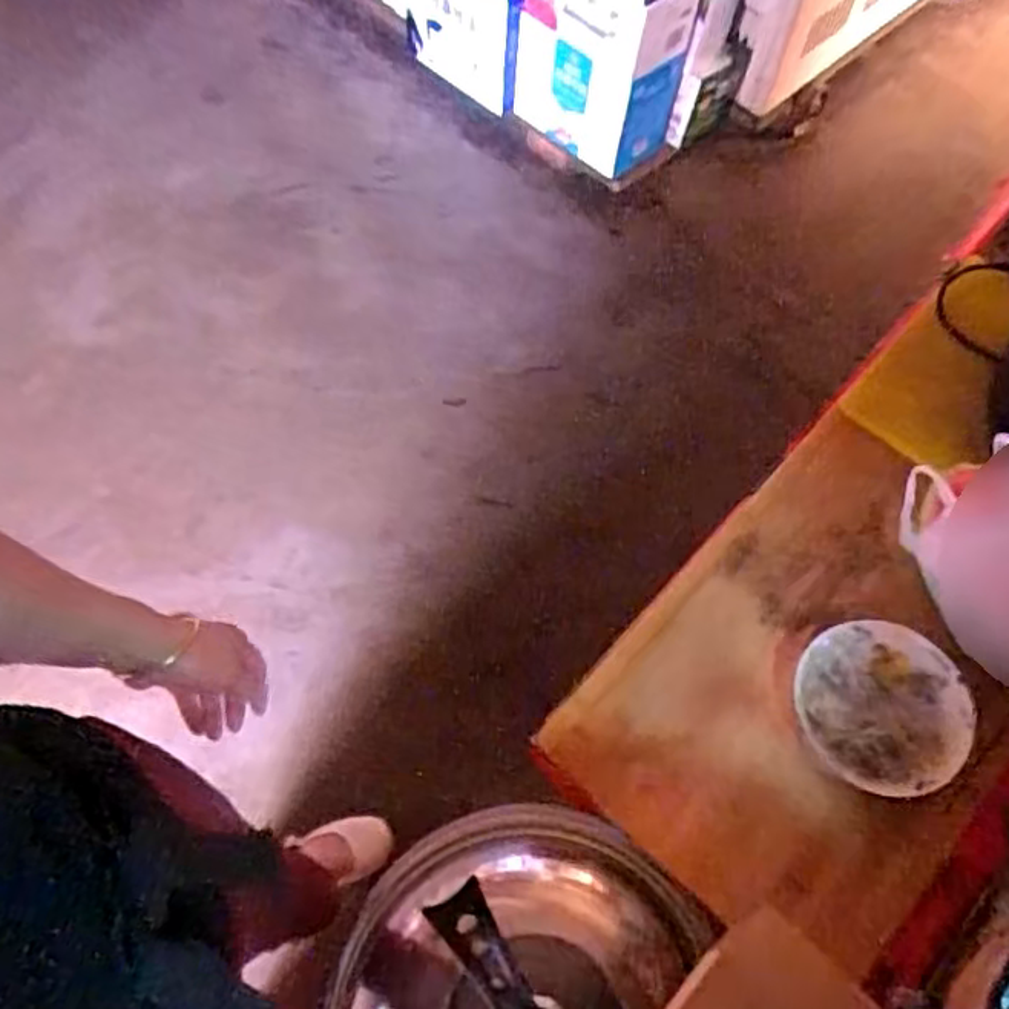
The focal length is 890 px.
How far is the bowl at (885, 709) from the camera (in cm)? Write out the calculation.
Edges: (794, 709), (976, 709)
Physical span ≈ 19.0 cm
Span in the image = 976 − 794 = 182 px
Distance from the camera = focal length × physical span / span in the image = 890 × 19.0 / 182 = 92.9 cm
